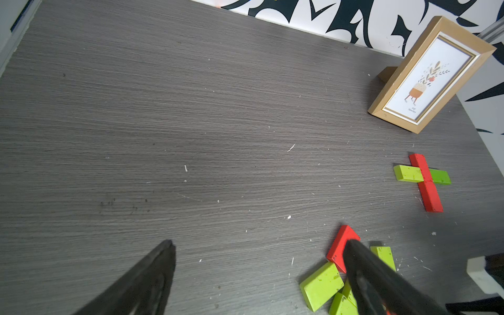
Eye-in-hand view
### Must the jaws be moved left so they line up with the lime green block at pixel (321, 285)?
no

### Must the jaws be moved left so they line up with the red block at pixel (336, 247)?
no

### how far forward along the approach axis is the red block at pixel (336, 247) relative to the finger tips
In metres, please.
Around 0.117m to go.

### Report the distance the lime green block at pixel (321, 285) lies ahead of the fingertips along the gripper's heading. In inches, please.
Around 3.0in to go.

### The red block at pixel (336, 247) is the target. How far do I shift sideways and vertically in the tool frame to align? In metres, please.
It's 0.124m to the right and 0.159m down in the gripper's frame.

